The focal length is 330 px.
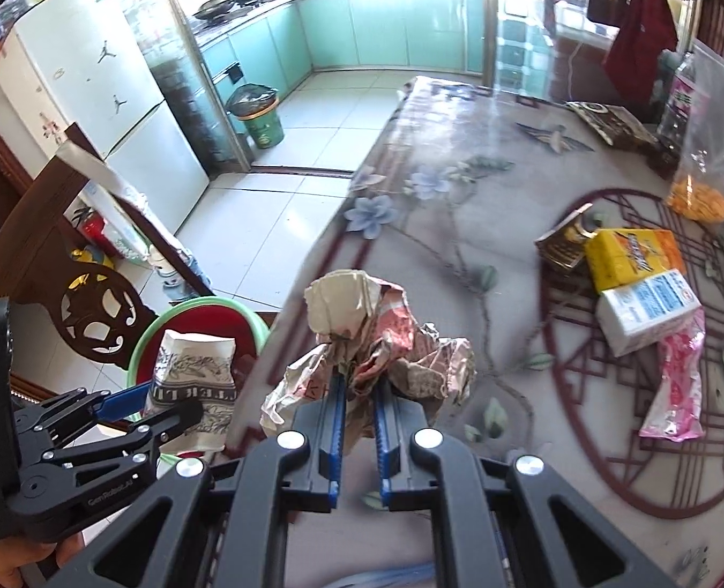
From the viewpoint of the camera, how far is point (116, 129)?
1.008 metres

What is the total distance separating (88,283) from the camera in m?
0.415

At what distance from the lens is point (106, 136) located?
0.974 m

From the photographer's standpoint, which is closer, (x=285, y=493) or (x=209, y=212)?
(x=285, y=493)

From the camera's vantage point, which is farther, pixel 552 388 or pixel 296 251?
pixel 296 251

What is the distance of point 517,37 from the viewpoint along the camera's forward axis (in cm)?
71.7

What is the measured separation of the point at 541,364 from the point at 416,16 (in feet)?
8.230

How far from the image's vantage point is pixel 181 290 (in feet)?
2.088

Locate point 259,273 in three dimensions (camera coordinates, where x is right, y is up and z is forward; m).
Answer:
(-0.423, 0.084, 1.319)

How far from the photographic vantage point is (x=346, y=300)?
0.115 m

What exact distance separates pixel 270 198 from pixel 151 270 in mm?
739

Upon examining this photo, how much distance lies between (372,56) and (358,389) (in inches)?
109.42

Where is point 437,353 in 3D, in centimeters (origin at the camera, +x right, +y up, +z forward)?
(2.9, -2.3, 12.2)

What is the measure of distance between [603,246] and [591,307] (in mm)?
64

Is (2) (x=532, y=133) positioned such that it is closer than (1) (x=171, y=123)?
Yes

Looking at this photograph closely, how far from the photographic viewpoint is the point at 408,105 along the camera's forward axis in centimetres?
49.0

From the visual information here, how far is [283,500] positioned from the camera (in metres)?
0.061

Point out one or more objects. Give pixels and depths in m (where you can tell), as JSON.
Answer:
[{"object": "white carton", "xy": [647, 310]}, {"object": "yellow box", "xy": [631, 257], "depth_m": 0.241}, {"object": "pink wrapper", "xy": [679, 385]}, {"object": "floral tablecloth", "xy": [448, 214], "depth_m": 0.357}]
